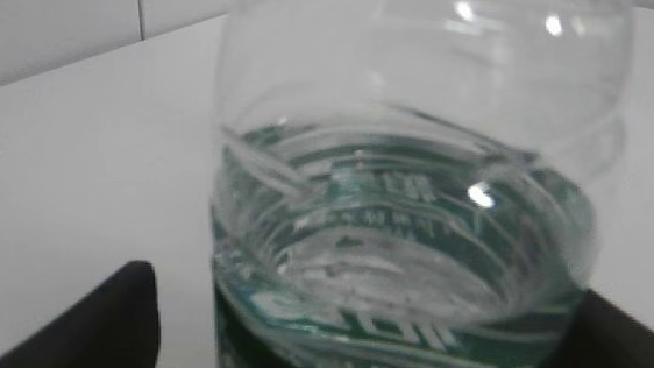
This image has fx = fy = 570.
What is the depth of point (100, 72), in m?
0.345
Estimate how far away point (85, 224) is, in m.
0.221
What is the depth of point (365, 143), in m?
0.291
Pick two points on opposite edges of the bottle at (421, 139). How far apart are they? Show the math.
True size ≈ 21.5 cm
Opposite edges: (217, 132), (622, 146)
Apparent size = √((622 − 217)² + (146 − 132)²) = 405 px
